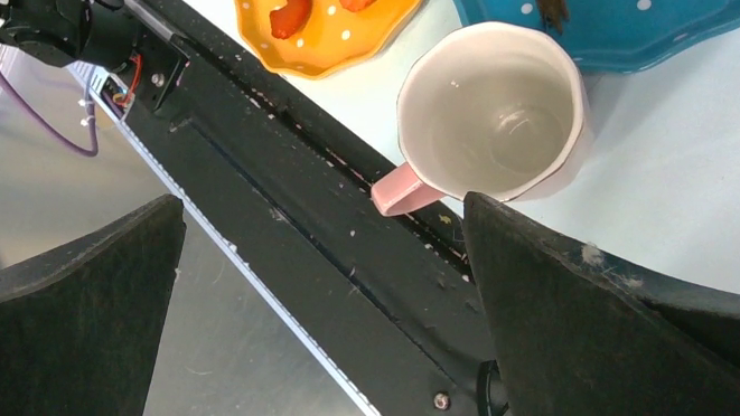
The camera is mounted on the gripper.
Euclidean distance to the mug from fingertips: 195 millimeters
